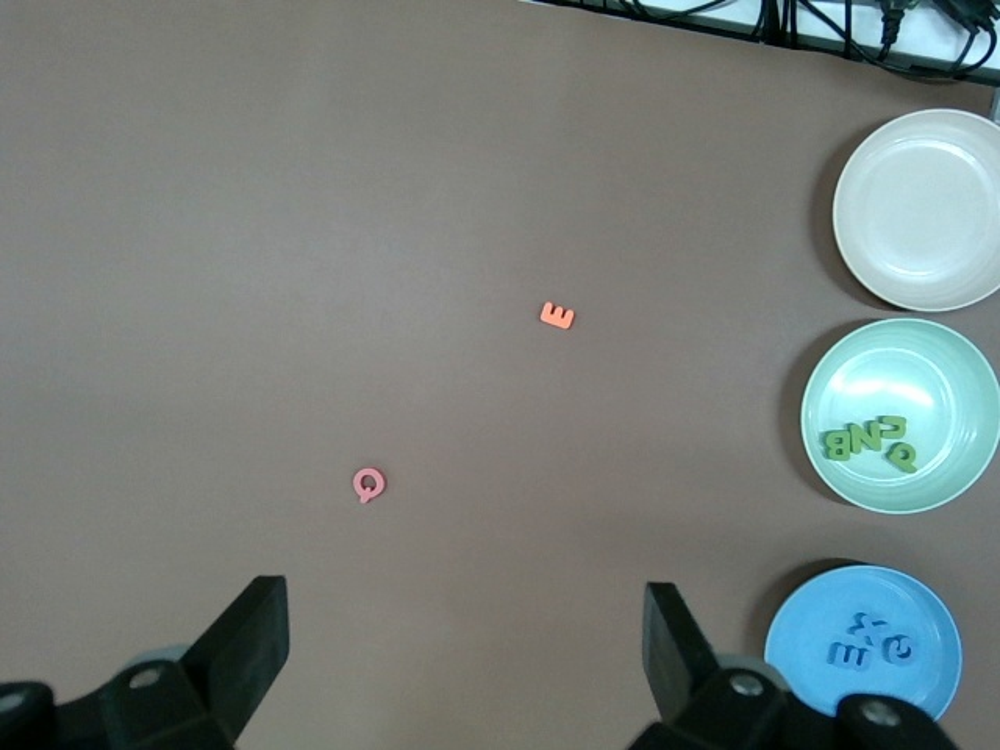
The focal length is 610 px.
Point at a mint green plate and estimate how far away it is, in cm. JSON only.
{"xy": [908, 367], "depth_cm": 61.9}
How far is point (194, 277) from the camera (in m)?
0.652
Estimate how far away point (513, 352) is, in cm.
64.2
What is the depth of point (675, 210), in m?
0.628
